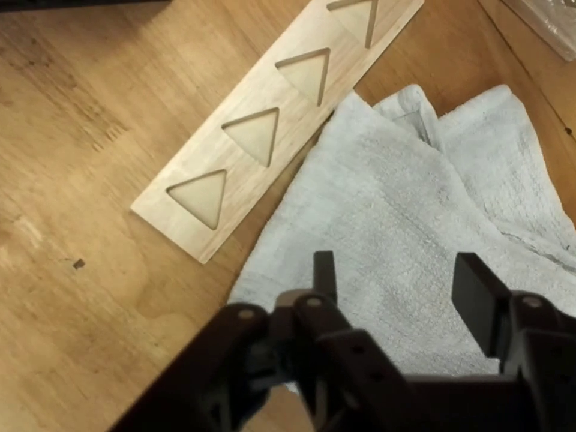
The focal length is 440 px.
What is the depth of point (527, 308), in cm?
12.2
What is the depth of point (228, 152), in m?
0.26
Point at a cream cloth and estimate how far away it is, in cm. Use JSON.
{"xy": [387, 210], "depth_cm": 29.1}
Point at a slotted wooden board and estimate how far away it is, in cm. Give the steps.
Location: (291, 120)
Edge pixels: (244, 76), (313, 135)
Apparent size = sqrt((313 - 244)**2 + (135 - 76)**2) = 91 px
Physical size ~ 5.2 cm
Depth = focal length * physical size / apparent size = 440 * 5.2 / 91 = 25.1 cm
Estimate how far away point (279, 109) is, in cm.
26.3
